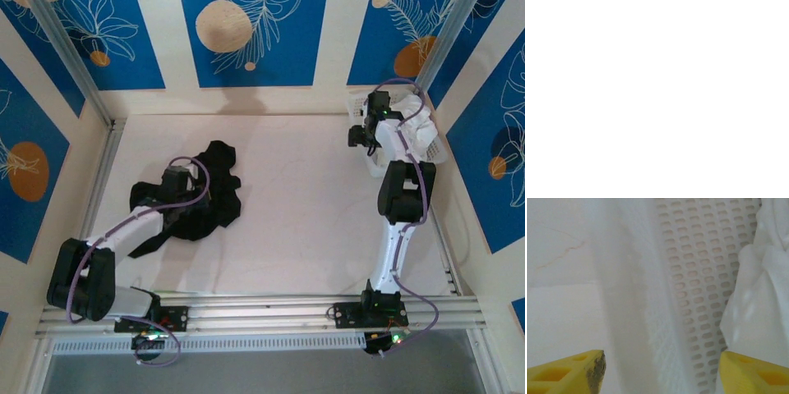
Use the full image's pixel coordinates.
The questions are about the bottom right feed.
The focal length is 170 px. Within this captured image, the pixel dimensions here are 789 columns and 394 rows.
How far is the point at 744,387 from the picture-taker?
6.8 cm

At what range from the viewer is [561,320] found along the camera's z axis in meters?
0.176

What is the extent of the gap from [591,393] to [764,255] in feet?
0.468

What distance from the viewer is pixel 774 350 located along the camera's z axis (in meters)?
0.117

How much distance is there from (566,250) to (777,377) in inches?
7.80

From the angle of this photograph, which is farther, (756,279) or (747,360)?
(756,279)

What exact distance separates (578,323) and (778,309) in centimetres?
17.6

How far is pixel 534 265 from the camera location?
0.578ft

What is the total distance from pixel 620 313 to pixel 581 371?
111 mm

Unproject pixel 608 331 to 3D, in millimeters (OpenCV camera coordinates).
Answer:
(-52, 37, 178)

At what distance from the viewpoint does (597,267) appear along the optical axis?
0.180 metres

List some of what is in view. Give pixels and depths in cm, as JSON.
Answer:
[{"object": "white basket", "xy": [695, 280], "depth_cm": 18.3}]

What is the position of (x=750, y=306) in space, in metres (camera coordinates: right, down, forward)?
(0.069, 0.007, 0.126)

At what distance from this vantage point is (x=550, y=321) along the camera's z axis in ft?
0.575

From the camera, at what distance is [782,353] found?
11.5cm

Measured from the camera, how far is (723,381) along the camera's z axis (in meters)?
0.089

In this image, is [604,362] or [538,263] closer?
[604,362]
